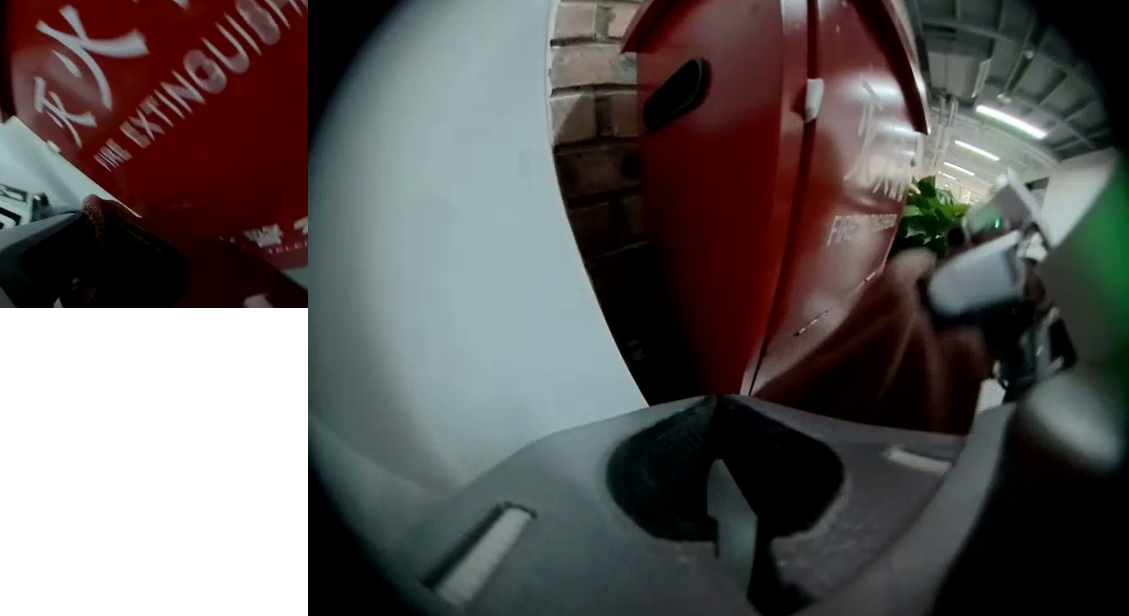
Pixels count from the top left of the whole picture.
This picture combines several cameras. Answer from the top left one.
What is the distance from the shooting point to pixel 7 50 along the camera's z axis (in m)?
0.06

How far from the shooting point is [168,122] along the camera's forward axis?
0.09m

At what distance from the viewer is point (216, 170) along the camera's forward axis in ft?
0.34

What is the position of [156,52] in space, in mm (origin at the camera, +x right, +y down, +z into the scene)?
(4, -45, 60)

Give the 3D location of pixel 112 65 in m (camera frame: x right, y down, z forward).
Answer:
(-0.019, -0.047, 0.066)

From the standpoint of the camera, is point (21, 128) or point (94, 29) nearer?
point (94, 29)

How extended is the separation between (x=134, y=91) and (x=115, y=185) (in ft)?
0.37

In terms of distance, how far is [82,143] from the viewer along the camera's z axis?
0.396 feet

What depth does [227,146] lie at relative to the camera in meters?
0.09

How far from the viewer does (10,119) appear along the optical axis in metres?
0.13

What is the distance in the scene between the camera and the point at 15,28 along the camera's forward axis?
0.154 feet

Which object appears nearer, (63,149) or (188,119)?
(188,119)

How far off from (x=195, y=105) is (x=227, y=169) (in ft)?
0.17

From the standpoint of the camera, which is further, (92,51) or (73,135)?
(73,135)

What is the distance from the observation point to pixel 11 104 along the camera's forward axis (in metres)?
0.11

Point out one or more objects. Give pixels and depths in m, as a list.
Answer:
- dark red cloth (96, 212): 0.098 m

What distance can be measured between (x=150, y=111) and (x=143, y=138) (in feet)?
0.07

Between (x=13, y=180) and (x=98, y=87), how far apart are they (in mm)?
405
